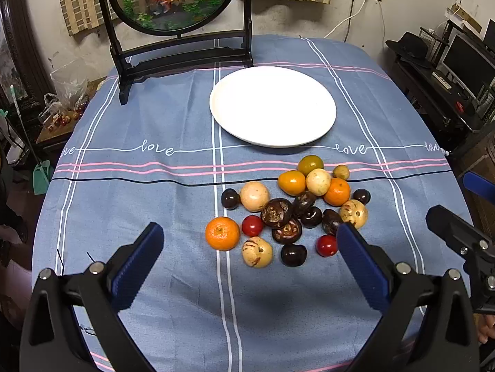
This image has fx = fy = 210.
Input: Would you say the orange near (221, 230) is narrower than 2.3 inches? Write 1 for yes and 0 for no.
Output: 1
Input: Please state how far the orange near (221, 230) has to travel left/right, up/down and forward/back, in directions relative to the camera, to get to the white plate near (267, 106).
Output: 2.9 inches to the right / 8.1 inches up / 7.1 inches forward
